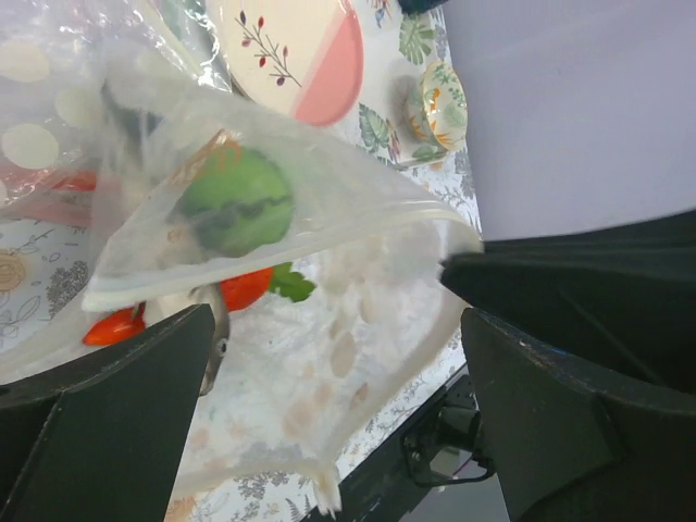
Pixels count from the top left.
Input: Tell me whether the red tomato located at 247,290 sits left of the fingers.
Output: Yes.
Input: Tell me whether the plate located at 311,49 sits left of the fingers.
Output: Yes.
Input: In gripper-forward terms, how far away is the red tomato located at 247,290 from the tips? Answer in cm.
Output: About 8.5 centimeters along the axis.
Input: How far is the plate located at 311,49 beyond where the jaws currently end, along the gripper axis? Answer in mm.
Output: Something like 409 millimeters.
